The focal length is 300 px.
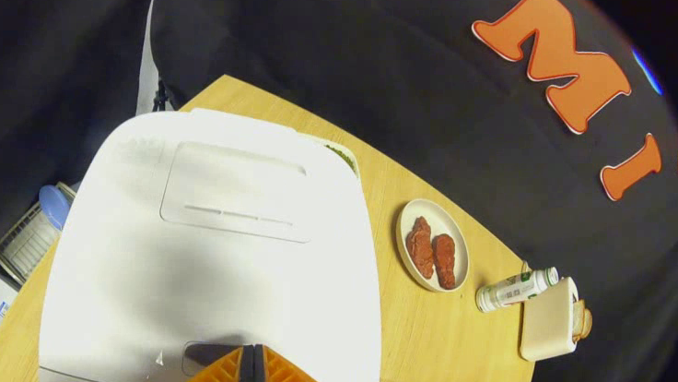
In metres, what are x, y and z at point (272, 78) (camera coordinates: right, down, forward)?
(-0.136, -0.300, 0.632)

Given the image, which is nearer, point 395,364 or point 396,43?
point 395,364

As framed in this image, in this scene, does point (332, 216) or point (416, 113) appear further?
point (416, 113)

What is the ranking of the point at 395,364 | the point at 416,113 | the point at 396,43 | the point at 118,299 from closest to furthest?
the point at 118,299 → the point at 395,364 → the point at 396,43 → the point at 416,113

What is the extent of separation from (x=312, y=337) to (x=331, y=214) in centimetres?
11.6

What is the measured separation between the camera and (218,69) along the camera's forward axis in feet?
2.14

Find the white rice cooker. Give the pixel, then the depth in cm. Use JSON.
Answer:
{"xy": [208, 267], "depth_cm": 16.8}

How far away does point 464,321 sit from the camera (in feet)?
1.72

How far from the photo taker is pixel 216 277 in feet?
0.54

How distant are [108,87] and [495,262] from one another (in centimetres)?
122.9

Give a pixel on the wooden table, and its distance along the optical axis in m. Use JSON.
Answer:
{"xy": [429, 340], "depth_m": 0.449}

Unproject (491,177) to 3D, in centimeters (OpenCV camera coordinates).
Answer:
(36.6, -4.8, 63.3)

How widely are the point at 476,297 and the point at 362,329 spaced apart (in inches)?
19.94

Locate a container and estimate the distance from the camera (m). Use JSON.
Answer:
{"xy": [32, 234], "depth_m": 0.545}

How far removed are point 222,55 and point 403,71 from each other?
1.386ft

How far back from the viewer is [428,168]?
0.68 m

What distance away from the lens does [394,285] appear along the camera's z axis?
0.47 metres

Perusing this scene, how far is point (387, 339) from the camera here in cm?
39.8

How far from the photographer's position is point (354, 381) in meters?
0.16

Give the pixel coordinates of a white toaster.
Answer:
(548, 320)

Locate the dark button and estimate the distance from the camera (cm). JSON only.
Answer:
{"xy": [203, 354], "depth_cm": 12.8}

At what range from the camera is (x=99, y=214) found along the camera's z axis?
142 millimetres
